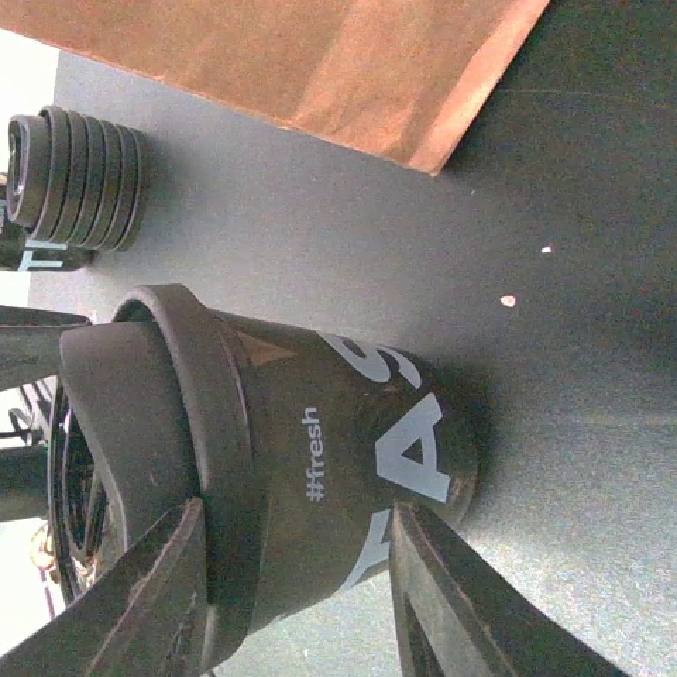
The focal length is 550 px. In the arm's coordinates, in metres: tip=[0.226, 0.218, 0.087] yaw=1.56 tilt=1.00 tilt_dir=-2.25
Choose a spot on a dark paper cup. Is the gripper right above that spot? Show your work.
Dark paper cup: pixel (361, 450)
Spot straight below the gripper: (300, 532)
Offset right in the picture ≈ -0.009 m, ignoring height (the point only appears right of the landing spot because of the viewpoint)
Offset up in the picture ≈ 0.011 m
Picture right, in the arm's axes = (cos(yaw), sin(yaw)) = (cos(1.56), sin(1.56)) = (0.011, 1.000)
Picture up, in the arm's axes = (-sin(yaw), cos(yaw)) = (-1.000, 0.011)
Move = offset right × picture right + offset up × picture up = -0.009 × (0.011, 1.000) + 0.011 × (-1.000, 0.011) = (-0.011, -0.009) m
Goal = tip + move = (0.226, 0.218) + (-0.011, -0.009) = (0.215, 0.209) m
Length of the move = √((-0.011)² + (-0.009)²) = 0.014 m
Lined up (within 0.02 m)? 0.014 < 0.02, so yes
